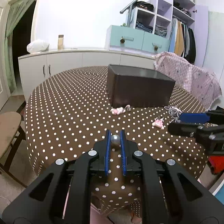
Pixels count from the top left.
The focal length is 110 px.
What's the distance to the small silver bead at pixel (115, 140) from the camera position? 0.124 metres
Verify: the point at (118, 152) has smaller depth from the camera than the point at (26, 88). yes
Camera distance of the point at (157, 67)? 1.018 metres
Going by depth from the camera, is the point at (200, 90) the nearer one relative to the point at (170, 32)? yes
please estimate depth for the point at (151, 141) 0.144 metres
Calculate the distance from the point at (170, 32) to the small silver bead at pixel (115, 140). 1.440 metres
